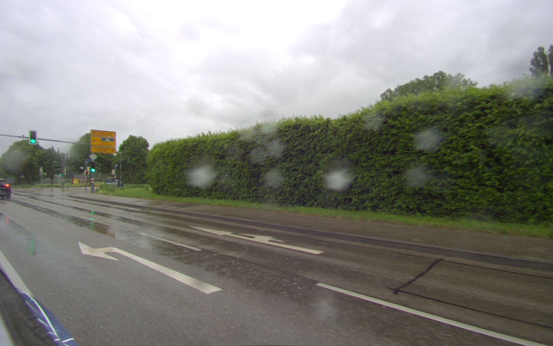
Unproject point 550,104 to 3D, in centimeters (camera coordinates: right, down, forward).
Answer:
(696, -164, 720)

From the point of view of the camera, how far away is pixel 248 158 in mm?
14366

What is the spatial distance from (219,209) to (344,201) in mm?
5495

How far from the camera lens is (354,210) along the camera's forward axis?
10942mm

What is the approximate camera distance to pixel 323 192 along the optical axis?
11.7m

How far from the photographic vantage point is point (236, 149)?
14715mm

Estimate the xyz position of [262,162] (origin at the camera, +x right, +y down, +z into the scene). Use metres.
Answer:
(-0.45, -0.44, 13.90)

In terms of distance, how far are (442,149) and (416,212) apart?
216cm

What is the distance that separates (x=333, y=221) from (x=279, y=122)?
4.90m

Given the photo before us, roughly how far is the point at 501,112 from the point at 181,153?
16.0 metres

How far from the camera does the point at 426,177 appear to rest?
9.18 metres

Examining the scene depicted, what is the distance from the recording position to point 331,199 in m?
11.4

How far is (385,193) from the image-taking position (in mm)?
10123

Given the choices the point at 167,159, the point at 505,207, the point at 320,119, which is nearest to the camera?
the point at 505,207

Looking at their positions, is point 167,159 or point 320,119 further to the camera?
point 167,159

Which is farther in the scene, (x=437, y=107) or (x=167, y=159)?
(x=167, y=159)

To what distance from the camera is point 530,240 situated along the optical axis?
6440 millimetres

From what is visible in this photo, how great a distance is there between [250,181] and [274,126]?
3.02 metres

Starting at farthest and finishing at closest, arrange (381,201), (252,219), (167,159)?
(167,159) → (252,219) → (381,201)

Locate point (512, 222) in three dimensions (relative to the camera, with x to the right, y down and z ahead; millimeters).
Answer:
(6645, 1352, 7937)

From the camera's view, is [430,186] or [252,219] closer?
[430,186]

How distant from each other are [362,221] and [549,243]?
14.1 ft

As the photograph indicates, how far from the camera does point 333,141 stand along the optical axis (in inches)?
445
